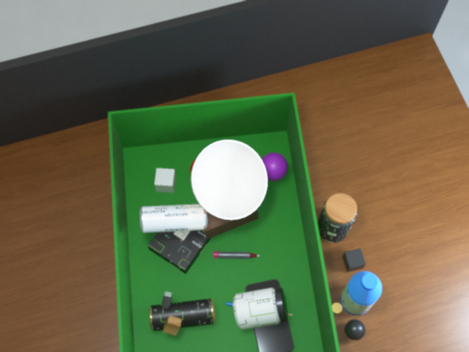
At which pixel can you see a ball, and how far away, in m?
[275,166], 1.454 m

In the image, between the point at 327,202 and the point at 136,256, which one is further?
the point at 136,256

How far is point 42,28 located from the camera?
2.51m

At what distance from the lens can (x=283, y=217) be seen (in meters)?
1.51

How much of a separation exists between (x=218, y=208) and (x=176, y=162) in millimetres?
226

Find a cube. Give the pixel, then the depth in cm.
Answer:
[353, 259], 143.5 cm

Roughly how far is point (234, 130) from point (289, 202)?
8.28 inches

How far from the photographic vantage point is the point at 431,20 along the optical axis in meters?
1.65

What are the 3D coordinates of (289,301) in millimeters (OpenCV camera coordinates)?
(116, 267, 1434)

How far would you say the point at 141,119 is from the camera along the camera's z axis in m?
1.46

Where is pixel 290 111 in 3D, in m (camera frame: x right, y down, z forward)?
(0.124, -0.144, 1.493)

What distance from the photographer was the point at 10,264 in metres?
1.47

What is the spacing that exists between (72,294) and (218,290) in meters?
0.32

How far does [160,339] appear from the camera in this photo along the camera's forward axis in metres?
1.40

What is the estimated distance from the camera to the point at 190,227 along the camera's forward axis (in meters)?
1.36

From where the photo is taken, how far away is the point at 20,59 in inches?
52.63

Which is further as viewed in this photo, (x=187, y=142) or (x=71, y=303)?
(x=187, y=142)

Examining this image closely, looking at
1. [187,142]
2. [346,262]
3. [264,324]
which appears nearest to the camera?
[264,324]
